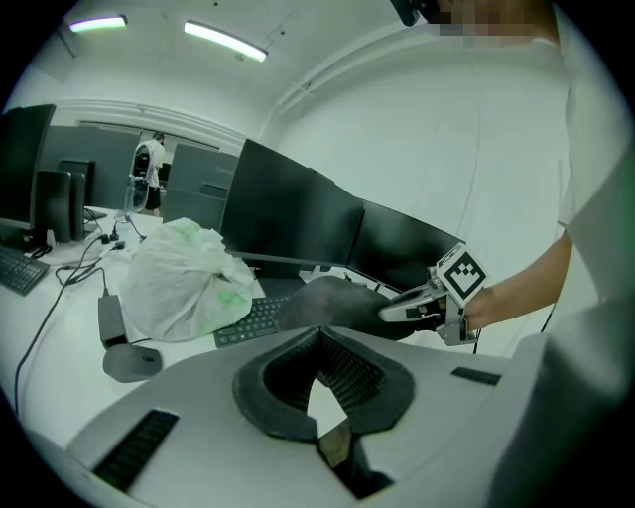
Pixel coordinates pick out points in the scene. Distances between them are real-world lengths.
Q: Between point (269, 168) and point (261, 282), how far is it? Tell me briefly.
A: ~391 mm
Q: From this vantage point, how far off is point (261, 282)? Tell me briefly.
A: The camera is 536 mm from point (261, 282).
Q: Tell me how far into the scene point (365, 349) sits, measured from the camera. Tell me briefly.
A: 71 mm or so.
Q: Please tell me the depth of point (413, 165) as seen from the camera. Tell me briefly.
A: Looks like 796 mm.
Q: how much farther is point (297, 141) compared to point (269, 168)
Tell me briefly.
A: I'd say 1690 mm.
